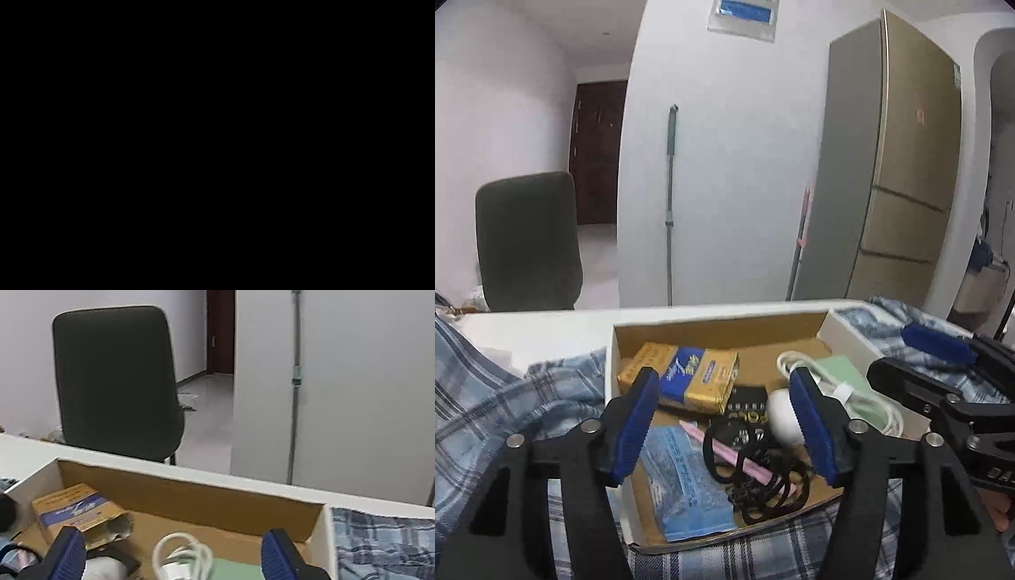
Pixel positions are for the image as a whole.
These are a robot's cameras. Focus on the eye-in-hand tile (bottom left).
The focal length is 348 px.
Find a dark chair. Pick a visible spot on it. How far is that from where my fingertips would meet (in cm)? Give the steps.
Where the fingertips would meet: at (172, 539), depth: about 12.9 cm
Dark chair: at (115, 383), depth: about 100.4 cm
Ahead = object depth - fingertip depth = 100.4 - 12.9 = 87.5 cm
Right of the fingertips: about -15.9 cm
Down from the fingertips: about -21.3 cm
Straight-line distance = sqrt(ahead^2 + right^2 + down^2) = sqrt(87.5^2 + (-15.9)^2 + (-21.3)^2) = 91.4 cm
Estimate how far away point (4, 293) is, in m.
1.641
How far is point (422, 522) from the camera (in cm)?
26.5
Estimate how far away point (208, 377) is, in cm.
417.3
